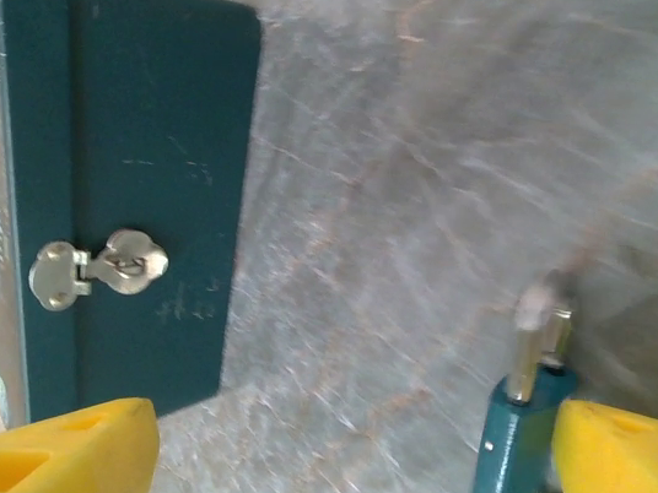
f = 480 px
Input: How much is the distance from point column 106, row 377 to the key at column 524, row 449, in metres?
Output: 0.143 m
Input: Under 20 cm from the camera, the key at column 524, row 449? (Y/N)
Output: Y
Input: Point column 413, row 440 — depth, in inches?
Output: 5.4 in
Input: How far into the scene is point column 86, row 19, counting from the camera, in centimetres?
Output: 12.5 cm
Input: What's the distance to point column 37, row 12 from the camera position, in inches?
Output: 4.6 in
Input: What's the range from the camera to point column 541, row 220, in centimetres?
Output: 10.0 cm
